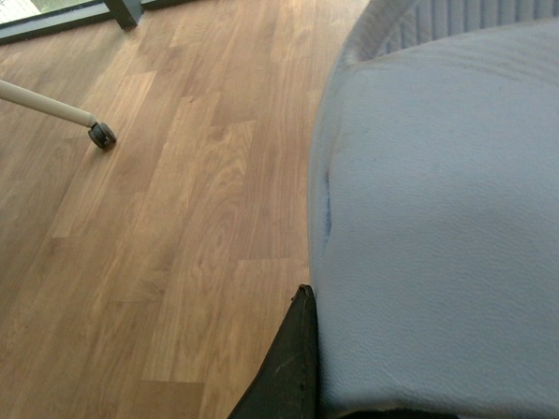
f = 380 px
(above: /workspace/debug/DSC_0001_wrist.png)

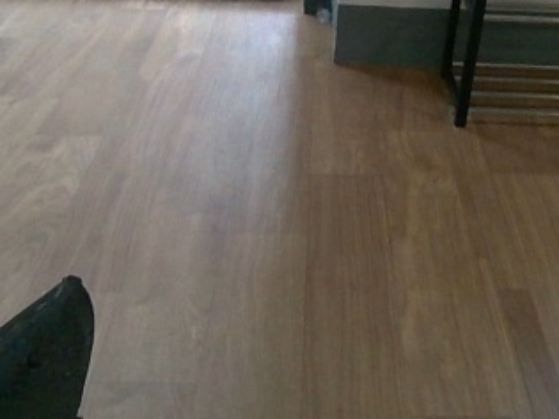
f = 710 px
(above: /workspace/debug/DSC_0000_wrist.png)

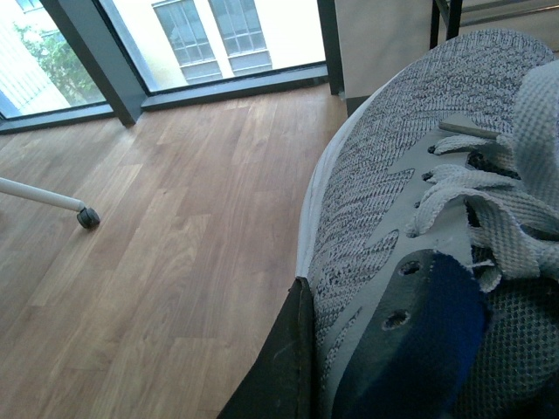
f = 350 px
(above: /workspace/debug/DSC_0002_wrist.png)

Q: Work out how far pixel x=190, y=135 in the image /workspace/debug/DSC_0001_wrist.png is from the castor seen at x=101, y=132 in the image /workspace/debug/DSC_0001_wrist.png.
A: It's about 21.2 centimeters.
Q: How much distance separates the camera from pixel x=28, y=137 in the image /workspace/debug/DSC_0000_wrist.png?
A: Somewhere near 111.0 centimeters.
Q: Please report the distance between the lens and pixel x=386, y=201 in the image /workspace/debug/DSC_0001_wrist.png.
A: 7.1 centimeters.
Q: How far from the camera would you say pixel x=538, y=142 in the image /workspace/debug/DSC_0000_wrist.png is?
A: Depth: 107.6 centimeters.
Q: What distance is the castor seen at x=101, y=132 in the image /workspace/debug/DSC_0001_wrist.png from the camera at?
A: Estimated at 85.0 centimeters.
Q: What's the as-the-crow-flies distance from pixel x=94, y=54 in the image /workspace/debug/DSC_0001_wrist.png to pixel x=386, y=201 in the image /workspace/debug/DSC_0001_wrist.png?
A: The distance is about 132.2 centimeters.
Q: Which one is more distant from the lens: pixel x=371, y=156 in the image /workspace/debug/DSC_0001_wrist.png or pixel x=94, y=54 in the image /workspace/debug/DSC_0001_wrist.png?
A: Pixel x=94, y=54 in the image /workspace/debug/DSC_0001_wrist.png is the farther one.
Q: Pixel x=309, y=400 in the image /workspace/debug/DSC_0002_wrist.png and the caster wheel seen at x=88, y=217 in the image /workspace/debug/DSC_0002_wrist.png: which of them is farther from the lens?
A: The caster wheel seen at x=88, y=217 in the image /workspace/debug/DSC_0002_wrist.png is further.
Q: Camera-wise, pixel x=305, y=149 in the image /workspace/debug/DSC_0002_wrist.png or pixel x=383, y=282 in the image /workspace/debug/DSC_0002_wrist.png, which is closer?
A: Pixel x=383, y=282 in the image /workspace/debug/DSC_0002_wrist.png is in front.
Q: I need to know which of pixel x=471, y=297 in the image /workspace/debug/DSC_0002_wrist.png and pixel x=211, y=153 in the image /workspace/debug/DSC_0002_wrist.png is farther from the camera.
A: Pixel x=211, y=153 in the image /workspace/debug/DSC_0002_wrist.png, I'd say.
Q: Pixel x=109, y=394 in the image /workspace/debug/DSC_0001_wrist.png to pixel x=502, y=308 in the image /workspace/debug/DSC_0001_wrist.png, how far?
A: It comes to 62.3 centimeters.
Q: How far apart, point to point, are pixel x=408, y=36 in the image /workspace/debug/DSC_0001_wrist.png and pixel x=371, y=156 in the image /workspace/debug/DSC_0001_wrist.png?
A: Just about 5.7 centimeters.
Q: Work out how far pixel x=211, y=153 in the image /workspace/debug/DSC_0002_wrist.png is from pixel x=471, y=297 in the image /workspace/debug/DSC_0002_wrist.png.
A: Looks like 112.7 centimeters.
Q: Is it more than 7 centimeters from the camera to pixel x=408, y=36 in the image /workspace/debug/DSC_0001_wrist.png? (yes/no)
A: Yes
